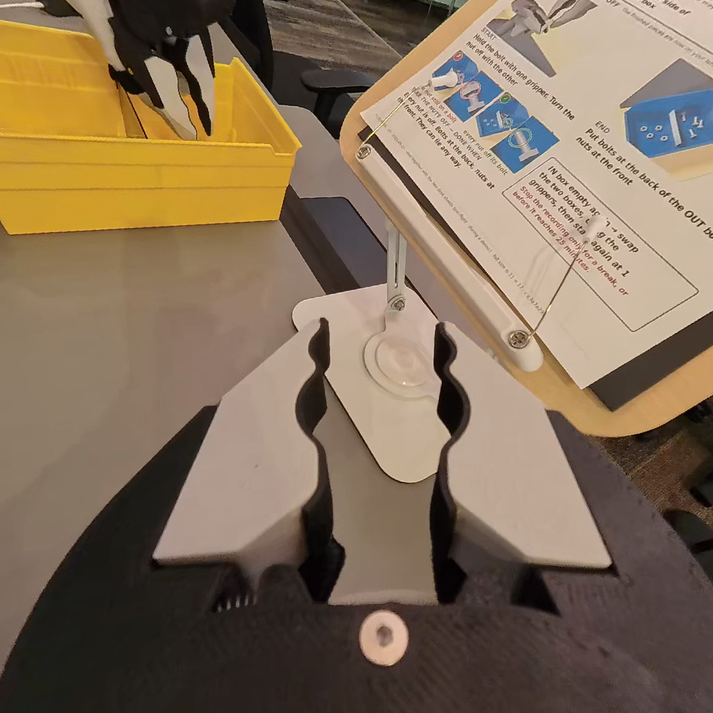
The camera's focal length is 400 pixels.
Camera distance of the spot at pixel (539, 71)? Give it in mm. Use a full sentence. In camera coordinates, the spot at pixel (539, 71) has a depth of 279 millimetres.
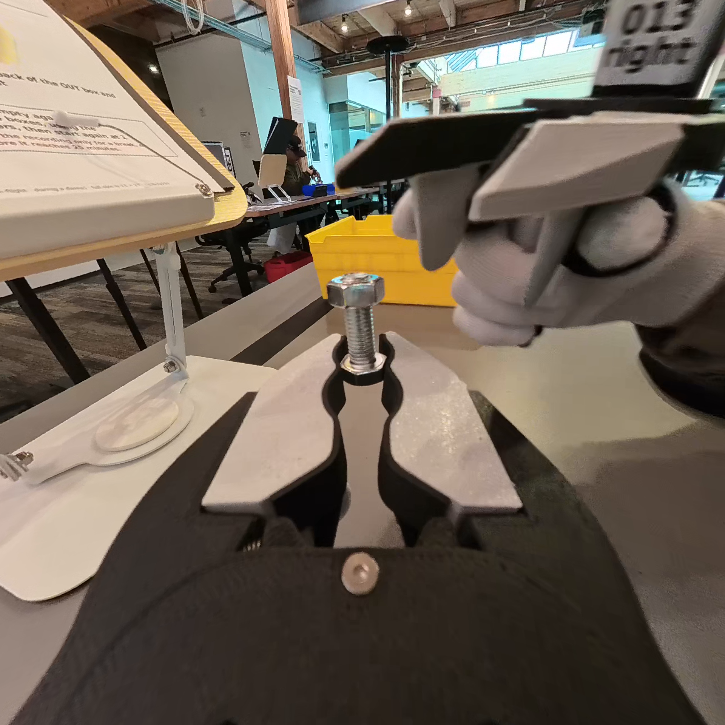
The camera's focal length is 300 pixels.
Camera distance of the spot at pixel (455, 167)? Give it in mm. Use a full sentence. In camera coordinates, the spot at pixel (455, 167) has a depth of 111 millimetres.
